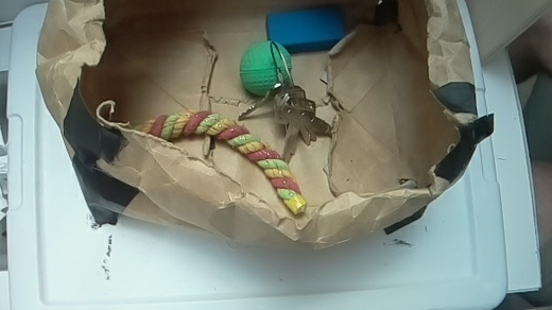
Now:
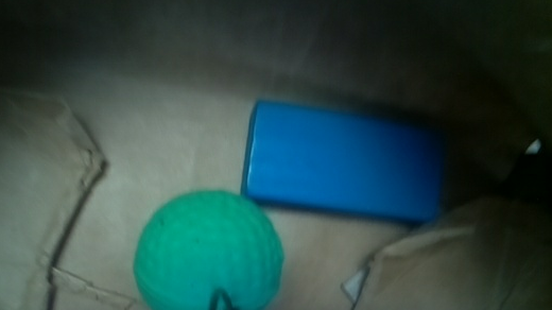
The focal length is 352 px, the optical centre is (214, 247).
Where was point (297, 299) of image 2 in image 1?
[303, 87]
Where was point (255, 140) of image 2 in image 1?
[269, 28]
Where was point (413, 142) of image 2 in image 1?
[327, 13]
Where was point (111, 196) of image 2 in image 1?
[221, 65]
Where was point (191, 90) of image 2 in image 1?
[241, 21]
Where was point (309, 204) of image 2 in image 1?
[295, 44]
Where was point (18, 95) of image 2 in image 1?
[179, 37]
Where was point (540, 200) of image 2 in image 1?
[389, 19]
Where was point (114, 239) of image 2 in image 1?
[225, 79]
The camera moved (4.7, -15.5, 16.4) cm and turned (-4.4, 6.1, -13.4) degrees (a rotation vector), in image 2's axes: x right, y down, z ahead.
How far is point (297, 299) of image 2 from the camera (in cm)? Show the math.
Match in image 1: (303, 87)
Lens distortion: small
Without the rotation = (303, 87) rotated by (4.4, -6.1, 13.4) degrees = (305, 80)
Parallax in y = 80 - 299 = -219 px
Pixels from centre = 80 - 247 = -167 px
Depth = (focal length × move down - pixels from centre × move ahead) / parallax = (352 × (-15.5) - (-167) × 16.4) / (-219) = (-5456 - (-2738.8)) / (-219) = -2717.2 / (-219) = 12.4 cm
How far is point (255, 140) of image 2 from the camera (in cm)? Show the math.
Match in image 1: (269, 28)
Lens distortion: too large to triangulate
Depth ≈ 10.3 cm
